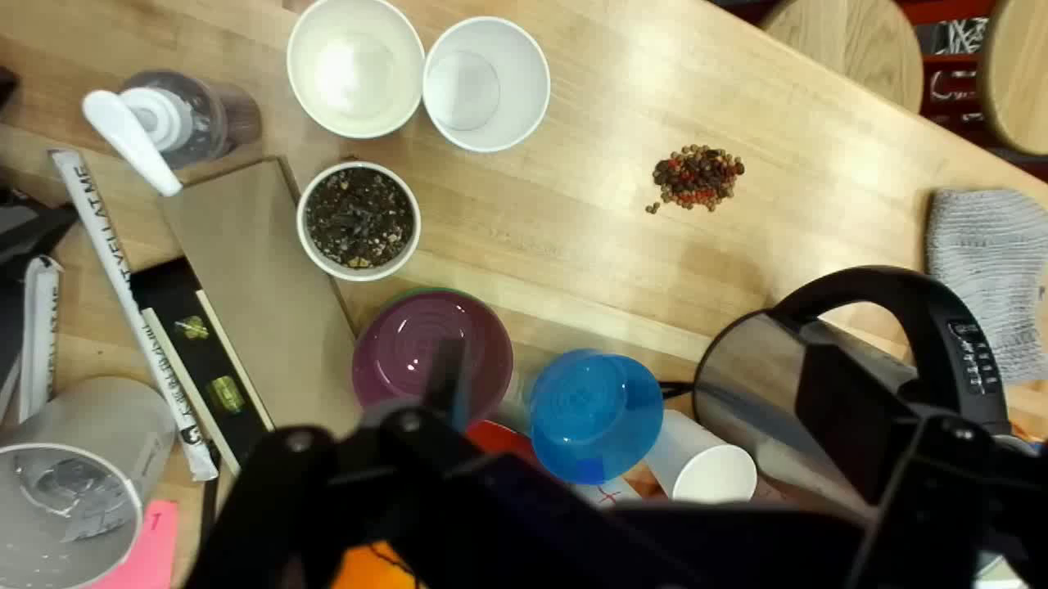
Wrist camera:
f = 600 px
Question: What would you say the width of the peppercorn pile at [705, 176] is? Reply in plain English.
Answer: Edge to edge, the peppercorn pile at [705, 176] spans 5.4 cm.

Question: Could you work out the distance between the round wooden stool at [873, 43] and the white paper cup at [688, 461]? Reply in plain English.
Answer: The 3D distance between the round wooden stool at [873, 43] and the white paper cup at [688, 461] comes to 74.5 cm.

